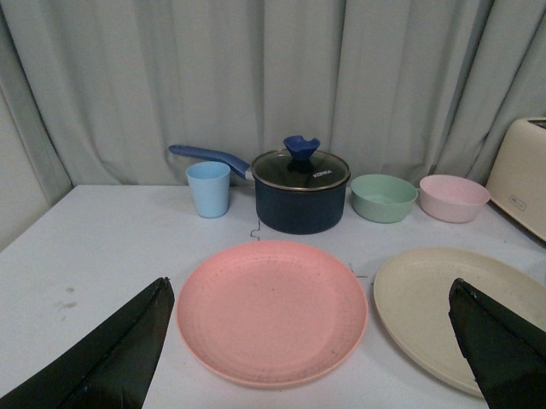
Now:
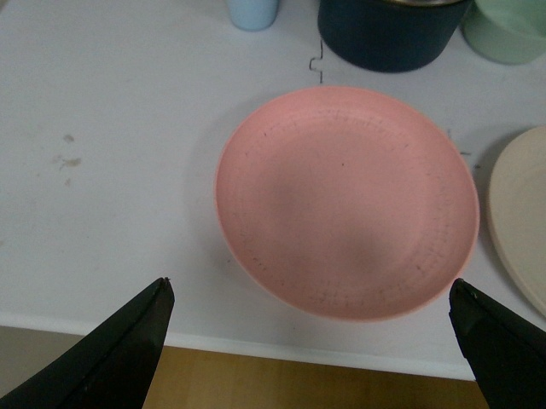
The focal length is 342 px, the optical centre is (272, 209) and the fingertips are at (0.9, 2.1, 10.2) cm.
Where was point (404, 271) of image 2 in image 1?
[322, 355]
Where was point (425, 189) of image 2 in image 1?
[334, 300]
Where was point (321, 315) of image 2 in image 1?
[257, 389]
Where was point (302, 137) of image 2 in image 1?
[244, 275]
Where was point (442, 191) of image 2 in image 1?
[345, 299]
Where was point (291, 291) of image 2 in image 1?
[234, 376]
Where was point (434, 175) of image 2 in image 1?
[339, 290]
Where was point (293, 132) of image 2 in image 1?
[237, 272]
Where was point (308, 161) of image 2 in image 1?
[248, 290]
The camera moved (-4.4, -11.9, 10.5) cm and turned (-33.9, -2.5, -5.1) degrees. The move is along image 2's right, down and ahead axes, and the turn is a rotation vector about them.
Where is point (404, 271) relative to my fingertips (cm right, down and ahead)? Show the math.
In image 1: (322, 355)
Lens distortion: small
With the camera's turn undone = (322, 355) rotated by (33.9, 2.5, 5.1) degrees = (330, 149)
Parallax in y = 149 - 271 = -122 px
Pixels from centre = 149 - 209 = -60 px
Depth = (focal length * move down - pixels from centre * move ahead) / parallax = (342 * (-11.9) - (-60) * 10.5) / (-122) = (-4069.8 - (-630)) / (-122) = -3439.8 / (-122) = 28.2 cm
Right of the camera = (x - centre x) * depth / focal length = (404 - 272) * 28.2 / 342 = 10.9 cm
Down from the camera = (y - centre y) * depth / focal length = (271 - 209) * 28.2 / 342 = 5.1 cm
Offset = (right, down, depth) - fingertips = (10.9, 5.1, 28.2) - (0.9, 2.1, 10.2) = (10.0, 3.0, 18.0) cm
Between the fingers? no
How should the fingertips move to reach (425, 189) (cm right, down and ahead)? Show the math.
In image 1: (334, 300)
Lens distortion: small
With the camera's turn undone = (334, 300) rotated by (33.9, 2.5, 5.1) degrees = (352, 98)
Parallax in y = 98 - 189 = -91 px
Pixels from centre = 98 - 209 = -111 px
Depth = (focal length * move down - pixels from centre * move ahead) / parallax = (342 * (-11.9) - (-111) * 10.5) / (-91) = (-4069.8 - (-1165.5)) / (-91) = -2904.3 / (-91) = 31.9 cm
Right of the camera = (x - centre x) * depth / focal length = (425 - 272) * 31.9 / 342 = 14.3 cm
Down from the camera = (y - centre y) * depth / focal length = (189 - 209) * 31.9 / 342 = -1.9 cm
Offset = (right, down, depth) - fingertips = (14.3, -1.9, 31.9) - (0.9, 2.1, 10.2) = (13.4, -4.0, 21.7) cm
Between the fingers? no
